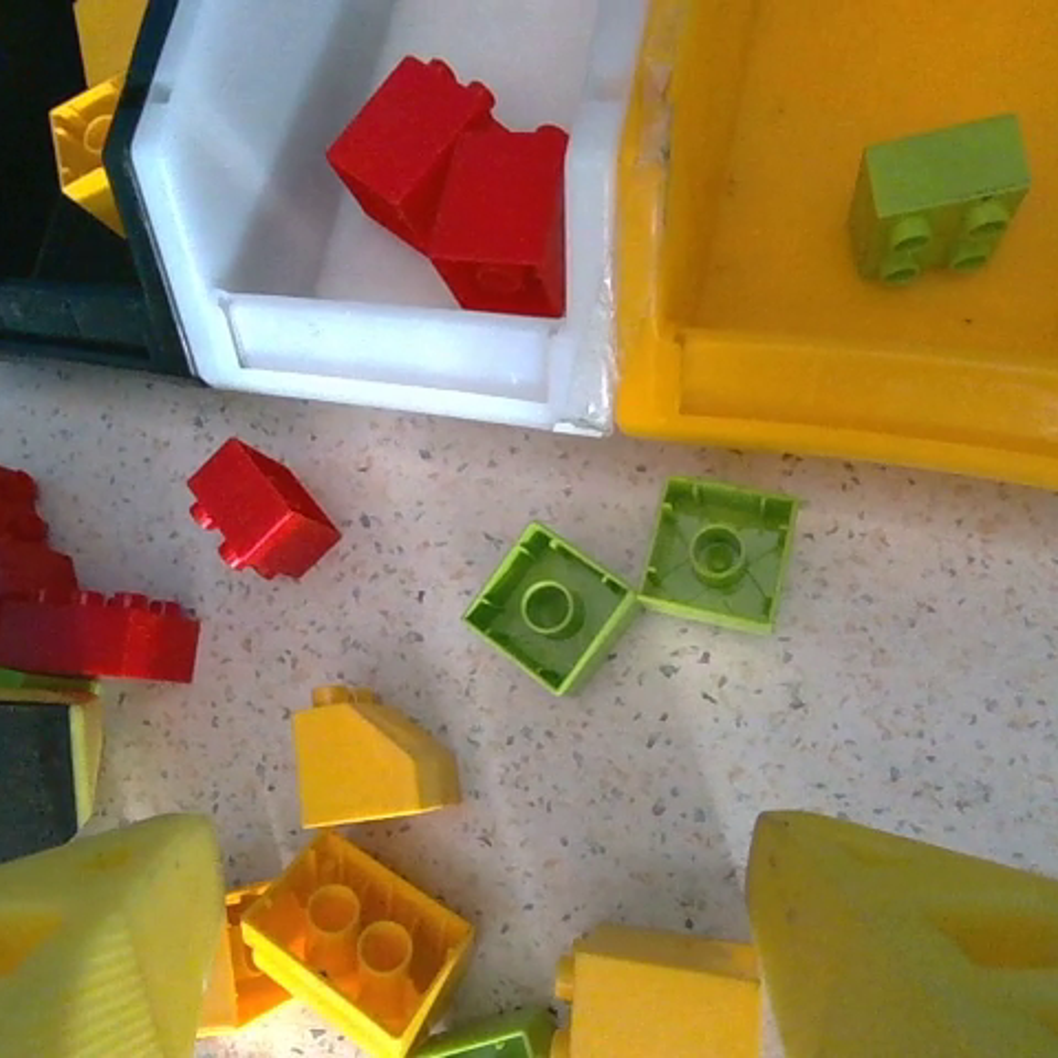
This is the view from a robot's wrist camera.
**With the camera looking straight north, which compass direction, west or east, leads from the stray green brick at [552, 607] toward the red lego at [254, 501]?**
west

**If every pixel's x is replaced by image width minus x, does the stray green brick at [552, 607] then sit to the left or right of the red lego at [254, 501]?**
left

